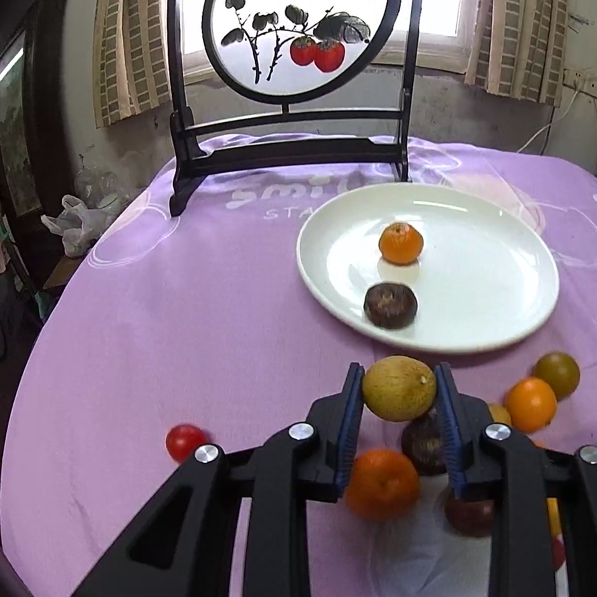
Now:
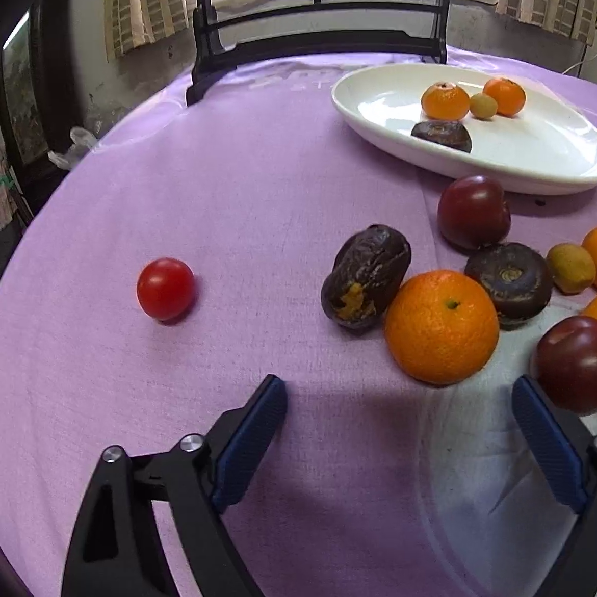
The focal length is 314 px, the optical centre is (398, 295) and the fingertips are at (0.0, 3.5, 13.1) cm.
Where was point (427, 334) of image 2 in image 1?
[368, 499]
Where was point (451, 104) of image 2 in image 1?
[405, 248]
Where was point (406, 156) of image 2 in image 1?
[360, 330]
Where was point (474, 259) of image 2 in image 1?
[408, 430]
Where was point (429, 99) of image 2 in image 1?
[385, 243]
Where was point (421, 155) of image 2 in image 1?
[371, 334]
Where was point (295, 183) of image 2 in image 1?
[272, 342]
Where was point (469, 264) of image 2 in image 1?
[404, 432]
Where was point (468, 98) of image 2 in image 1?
[421, 238]
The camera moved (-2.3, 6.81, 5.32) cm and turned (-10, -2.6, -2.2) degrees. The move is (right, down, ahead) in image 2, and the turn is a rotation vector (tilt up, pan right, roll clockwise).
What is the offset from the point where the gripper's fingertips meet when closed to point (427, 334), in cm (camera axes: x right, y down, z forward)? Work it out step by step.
Same point in image 1: (368, 499)
Lens distortion: too large to triangulate
Depth by eye ≈ 10.3 cm
Right of the camera = (x - centre x) · depth / focal length = (427 - 398) · 10.3 / 314 = 1.0 cm
Down from the camera = (y - centre y) · depth / focal length = (334 - 295) · 10.3 / 314 = 1.3 cm
Offset = (right, down, depth) - fingertips = (1.0, 1.3, 10.3) - (0.0, 3.5, 13.1) = (1.0, -2.2, -2.8) cm
If I closed now, would that point be between the fingertips? no
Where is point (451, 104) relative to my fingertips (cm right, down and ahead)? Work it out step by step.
Same point in image 1: (405, 248)
Lens distortion: too large to triangulate
Depth by eye ≈ 22.8 cm
Right of the camera ≈ 4.5 cm
Down from the camera ≈ -16.2 cm
Offset = (right, down, depth) - fingertips = (4.5, -16.2, 22.8) - (0.0, 3.5, 13.1) = (4.5, -19.7, 9.7) cm
If I closed now, would that point be between the fingertips? no
